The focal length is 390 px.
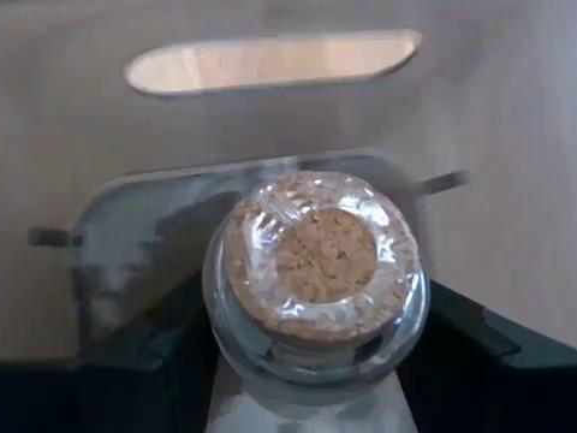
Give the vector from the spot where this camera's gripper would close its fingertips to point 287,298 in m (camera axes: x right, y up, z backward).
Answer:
(-0.002, 0.005, 0.044)

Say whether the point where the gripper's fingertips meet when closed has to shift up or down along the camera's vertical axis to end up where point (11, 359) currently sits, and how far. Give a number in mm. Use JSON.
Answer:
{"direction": "down", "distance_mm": 26}

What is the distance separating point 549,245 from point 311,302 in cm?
15.0

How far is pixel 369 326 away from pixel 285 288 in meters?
0.015

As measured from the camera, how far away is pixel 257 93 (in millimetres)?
147

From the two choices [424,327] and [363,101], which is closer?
[424,327]

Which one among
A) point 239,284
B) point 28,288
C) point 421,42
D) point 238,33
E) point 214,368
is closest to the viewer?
point 239,284

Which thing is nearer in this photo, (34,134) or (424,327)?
(424,327)

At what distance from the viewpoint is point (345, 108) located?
0.155 meters

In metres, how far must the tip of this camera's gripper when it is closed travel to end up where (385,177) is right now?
0.068

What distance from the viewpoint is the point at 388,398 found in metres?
0.107

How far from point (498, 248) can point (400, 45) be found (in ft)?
0.304

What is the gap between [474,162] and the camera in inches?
6.58

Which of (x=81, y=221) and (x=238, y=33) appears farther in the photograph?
(x=238, y=33)

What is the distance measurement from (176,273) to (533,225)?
0.147m

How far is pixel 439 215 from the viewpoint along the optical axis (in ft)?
0.525

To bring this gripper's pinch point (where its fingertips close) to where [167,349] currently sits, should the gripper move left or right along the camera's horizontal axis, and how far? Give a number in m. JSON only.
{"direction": "left", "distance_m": 0.021}

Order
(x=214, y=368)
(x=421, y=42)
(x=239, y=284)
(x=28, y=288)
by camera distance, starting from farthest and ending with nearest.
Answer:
(x=421, y=42) > (x=28, y=288) > (x=214, y=368) > (x=239, y=284)

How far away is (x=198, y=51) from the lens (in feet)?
0.468

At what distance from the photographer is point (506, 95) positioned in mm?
175

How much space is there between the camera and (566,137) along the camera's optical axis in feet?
0.593

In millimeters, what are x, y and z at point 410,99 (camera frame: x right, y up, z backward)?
(49, 48, -163)

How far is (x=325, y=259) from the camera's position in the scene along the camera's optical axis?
0.069 m

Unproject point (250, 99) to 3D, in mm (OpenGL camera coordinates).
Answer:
(-14, 44, -146)

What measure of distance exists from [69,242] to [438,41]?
166 mm

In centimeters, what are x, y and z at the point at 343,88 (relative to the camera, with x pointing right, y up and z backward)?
(2.1, 5.1, -15.6)

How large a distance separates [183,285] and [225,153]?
6.6cm
